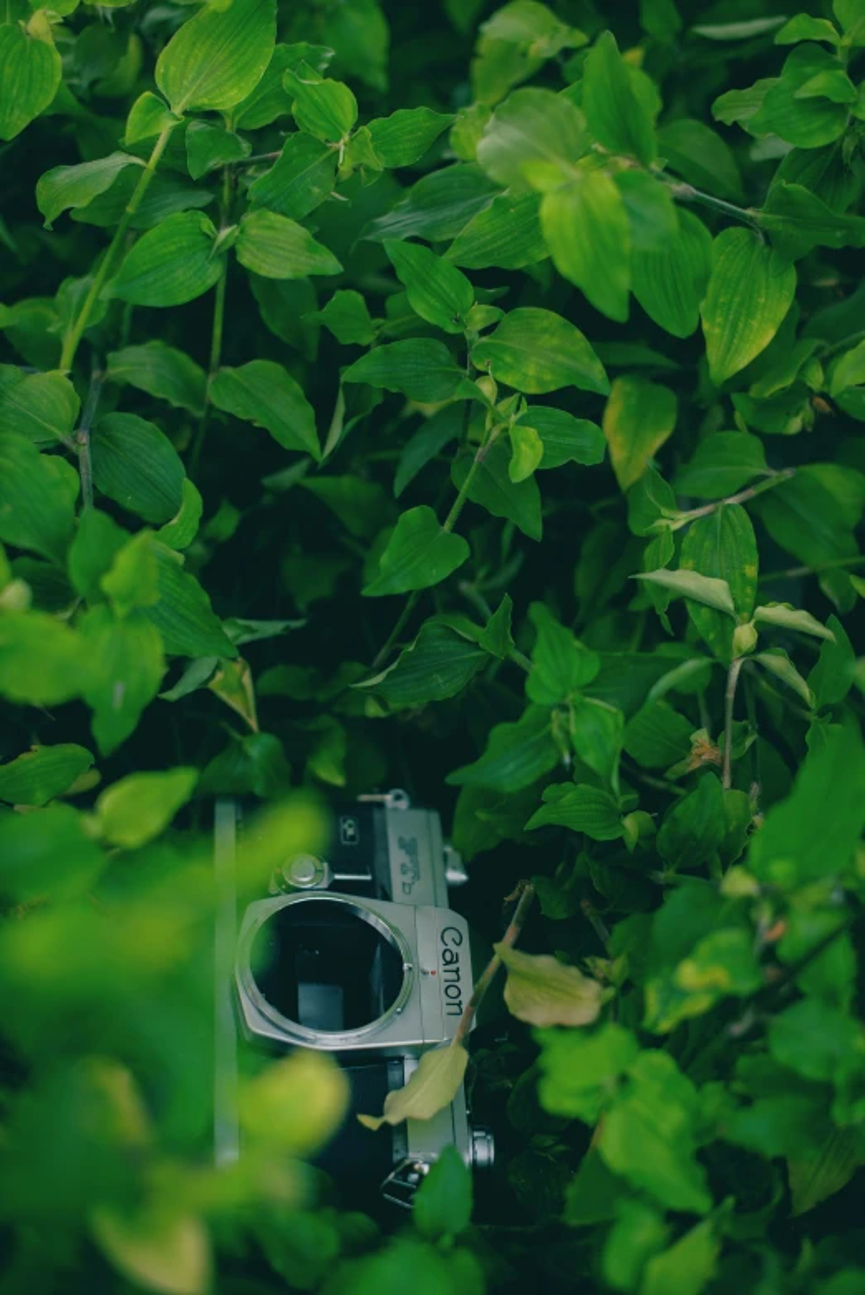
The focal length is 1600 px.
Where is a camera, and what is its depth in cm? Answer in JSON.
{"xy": [350, 982], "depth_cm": 59.2}
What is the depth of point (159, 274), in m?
0.543
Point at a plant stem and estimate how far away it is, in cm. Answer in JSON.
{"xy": [216, 322], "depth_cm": 59.4}
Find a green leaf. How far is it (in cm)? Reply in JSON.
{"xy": [723, 565], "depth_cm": 56.7}
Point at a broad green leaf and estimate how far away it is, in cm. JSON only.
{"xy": [743, 302], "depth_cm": 56.5}
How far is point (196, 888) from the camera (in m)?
0.407
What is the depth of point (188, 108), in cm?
53.5
